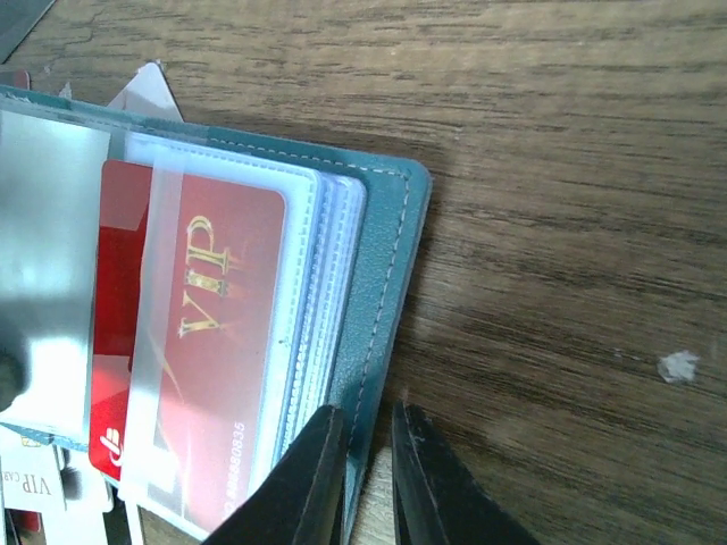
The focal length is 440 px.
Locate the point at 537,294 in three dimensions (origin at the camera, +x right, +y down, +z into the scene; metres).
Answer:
(0.034, 0.004, 0.084)

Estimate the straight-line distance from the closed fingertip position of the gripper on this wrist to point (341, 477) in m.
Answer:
0.014

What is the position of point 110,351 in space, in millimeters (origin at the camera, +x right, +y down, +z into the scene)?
(-65, 20, 114)

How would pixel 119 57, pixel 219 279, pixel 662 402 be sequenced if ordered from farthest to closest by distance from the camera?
1. pixel 119 57
2. pixel 219 279
3. pixel 662 402

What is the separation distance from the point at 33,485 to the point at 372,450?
12.6 centimetres

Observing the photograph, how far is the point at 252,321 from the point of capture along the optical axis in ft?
0.312

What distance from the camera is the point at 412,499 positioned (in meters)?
0.072

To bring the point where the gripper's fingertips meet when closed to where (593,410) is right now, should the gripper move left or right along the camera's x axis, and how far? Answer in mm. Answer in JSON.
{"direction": "right", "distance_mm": 42}

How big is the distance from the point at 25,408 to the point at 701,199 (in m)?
0.175

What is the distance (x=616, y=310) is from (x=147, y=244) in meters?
0.100

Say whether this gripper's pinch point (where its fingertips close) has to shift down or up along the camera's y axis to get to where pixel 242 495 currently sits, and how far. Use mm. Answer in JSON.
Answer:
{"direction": "down", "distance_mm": 18}

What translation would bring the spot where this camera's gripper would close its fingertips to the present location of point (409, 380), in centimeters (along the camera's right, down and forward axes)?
(0.9, -1.1, 0.1)

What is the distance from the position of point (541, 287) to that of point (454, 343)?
0.067ft

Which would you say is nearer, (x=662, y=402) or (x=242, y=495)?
(x=662, y=402)

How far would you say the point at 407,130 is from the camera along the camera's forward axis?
3.63 inches

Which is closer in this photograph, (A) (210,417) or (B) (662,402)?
(B) (662,402)

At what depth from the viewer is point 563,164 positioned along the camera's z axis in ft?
0.264

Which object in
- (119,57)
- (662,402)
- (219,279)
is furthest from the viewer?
(119,57)

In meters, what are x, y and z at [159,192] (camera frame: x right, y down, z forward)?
(-0.046, -0.018, 0.100)

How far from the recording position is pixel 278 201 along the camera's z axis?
0.089 m

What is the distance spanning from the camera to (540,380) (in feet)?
0.279

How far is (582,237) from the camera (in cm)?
8.0

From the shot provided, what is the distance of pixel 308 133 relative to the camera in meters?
0.102

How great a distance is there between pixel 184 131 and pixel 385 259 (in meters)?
0.056

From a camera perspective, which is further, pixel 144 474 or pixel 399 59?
pixel 144 474

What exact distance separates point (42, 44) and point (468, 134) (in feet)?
0.466

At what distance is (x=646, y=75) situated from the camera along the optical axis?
74 millimetres
